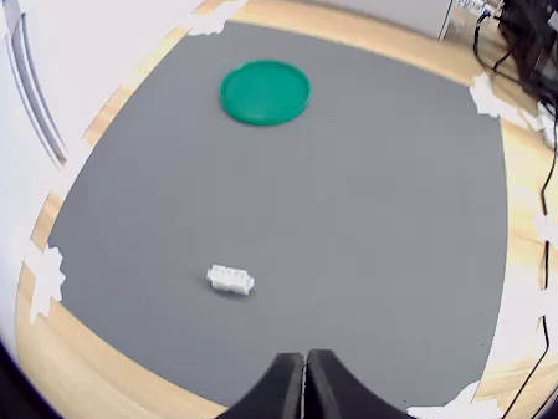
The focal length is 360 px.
Q: Suppose the image is a map with north at the top. Is the green lid north of the white terminal? Return JSON.
A: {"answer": "yes"}
Q: Is it correct to say that the green lid sits farther from the camera than the white terminal? Return JSON.
A: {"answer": "yes"}
Q: Rejecting the object shown higher in the frame, which of the white terminal or the green lid would be chosen? Return JSON.
A: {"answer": "the white terminal"}
